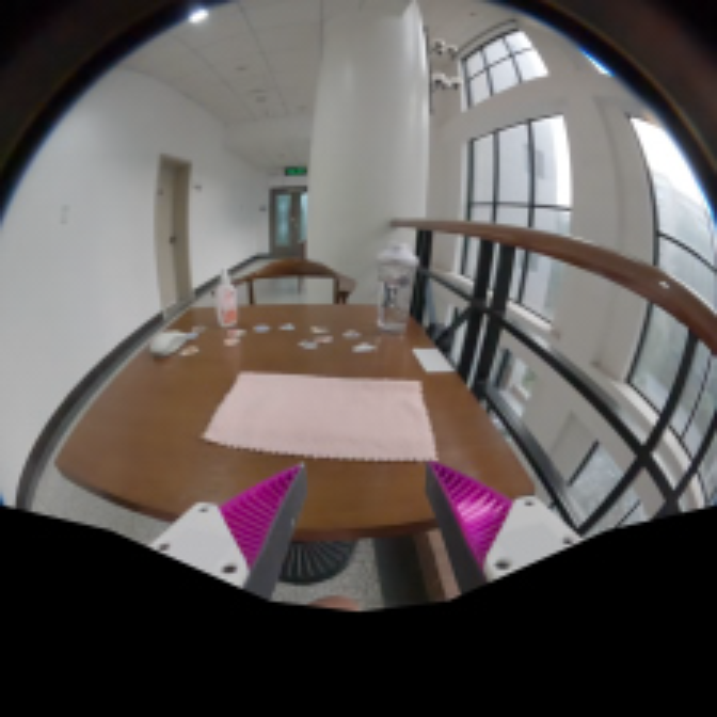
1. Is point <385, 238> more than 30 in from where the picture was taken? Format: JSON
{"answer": true}
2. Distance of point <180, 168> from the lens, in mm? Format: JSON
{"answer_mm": 2786}
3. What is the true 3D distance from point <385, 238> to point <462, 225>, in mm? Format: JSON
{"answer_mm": 1048}
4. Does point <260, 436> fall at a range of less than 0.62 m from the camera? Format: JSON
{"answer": true}
